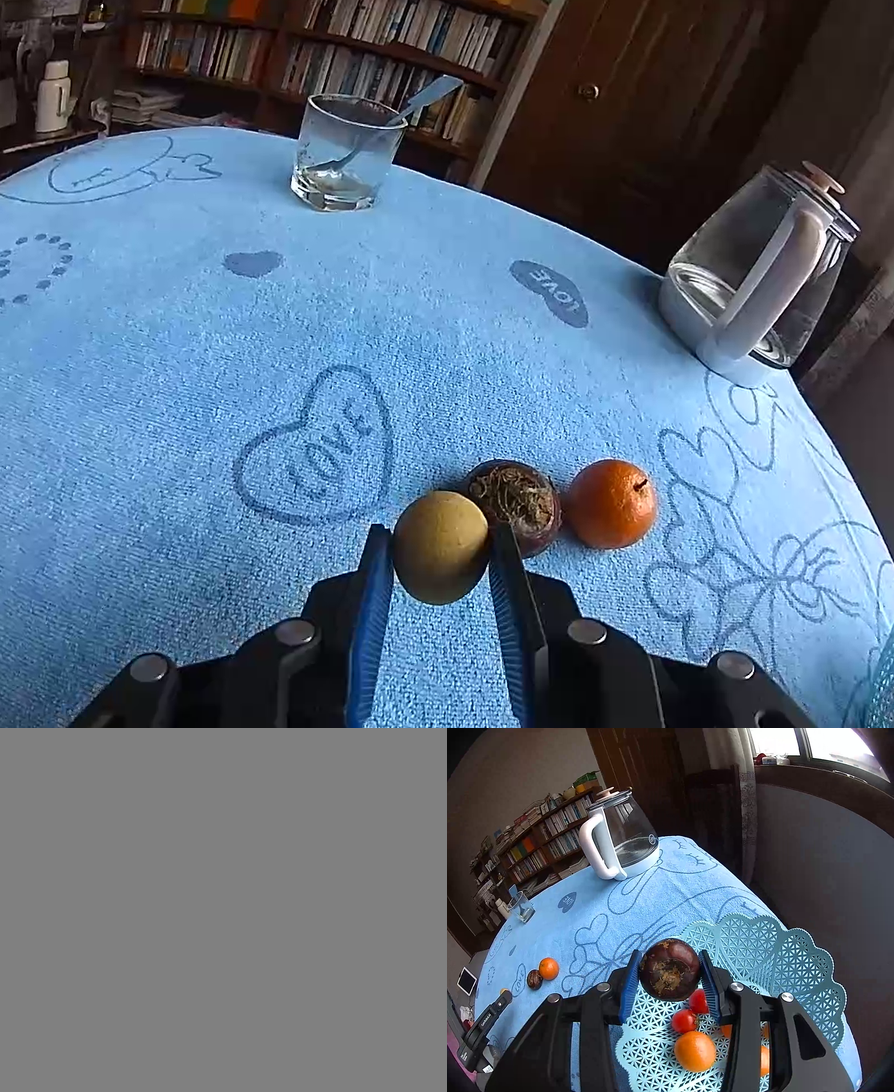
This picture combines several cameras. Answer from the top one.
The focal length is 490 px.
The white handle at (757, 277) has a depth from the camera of 30.8 centimeters.
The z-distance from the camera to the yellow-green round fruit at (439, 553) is 10.8 centimeters.
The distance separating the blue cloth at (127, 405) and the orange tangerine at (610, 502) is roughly 19.4 centimeters.
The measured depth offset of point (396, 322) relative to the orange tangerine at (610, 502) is 7.6 centimeters.
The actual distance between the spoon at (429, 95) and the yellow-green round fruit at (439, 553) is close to 28.2 centimeters.
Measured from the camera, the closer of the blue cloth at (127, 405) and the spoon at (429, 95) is the blue cloth.
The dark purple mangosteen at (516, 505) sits 17.2 centimeters from the camera.
